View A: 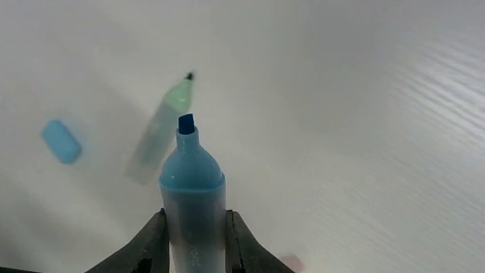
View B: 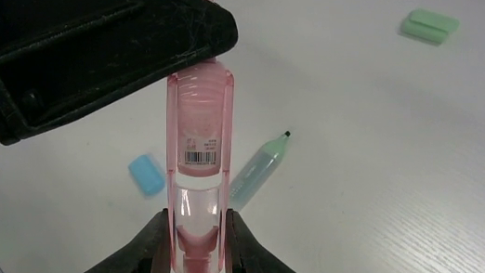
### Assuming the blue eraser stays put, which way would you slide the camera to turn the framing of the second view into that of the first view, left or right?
right

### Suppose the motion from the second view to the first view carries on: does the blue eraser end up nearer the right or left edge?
left

